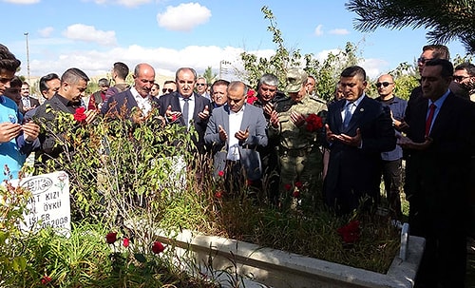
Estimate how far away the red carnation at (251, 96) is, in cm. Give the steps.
Opposite edges: (251, 89), (251, 104)
Real size ~ 18.9 cm
Apparent size = 104 - 89 = 15 px
Focal length ~ 400 px
Distance = focal length * real size / apparent size = 400 * 18.9 / 15 = 504.0 cm
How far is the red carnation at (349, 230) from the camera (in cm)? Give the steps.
Opposite edges: (351, 220), (351, 243)
Real size ~ 17.3 cm
Apparent size = 243 - 220 = 23 px
Distance = focal length * real size / apparent size = 400 * 17.3 / 23 = 300.9 cm
